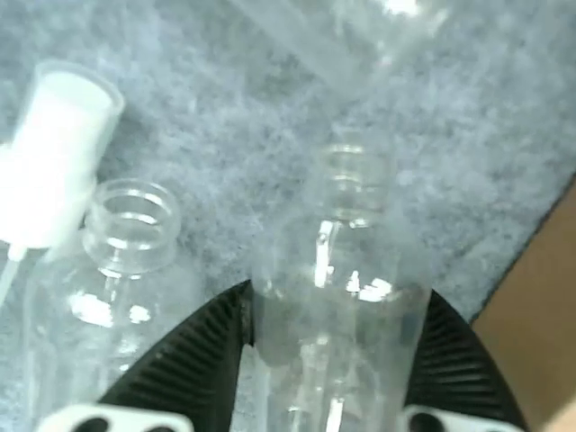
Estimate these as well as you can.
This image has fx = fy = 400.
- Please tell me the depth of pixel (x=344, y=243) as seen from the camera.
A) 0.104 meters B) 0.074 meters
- A) 0.104 meters
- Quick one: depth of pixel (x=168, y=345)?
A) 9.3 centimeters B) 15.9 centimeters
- A) 9.3 centimeters
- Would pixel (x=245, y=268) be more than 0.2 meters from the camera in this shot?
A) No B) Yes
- A) No
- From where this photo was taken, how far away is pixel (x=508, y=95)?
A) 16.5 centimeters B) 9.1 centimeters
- B) 9.1 centimeters
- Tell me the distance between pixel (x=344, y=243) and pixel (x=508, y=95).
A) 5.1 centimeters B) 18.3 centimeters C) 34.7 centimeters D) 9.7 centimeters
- A) 5.1 centimeters
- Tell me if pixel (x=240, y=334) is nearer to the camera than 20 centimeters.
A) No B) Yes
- B) Yes
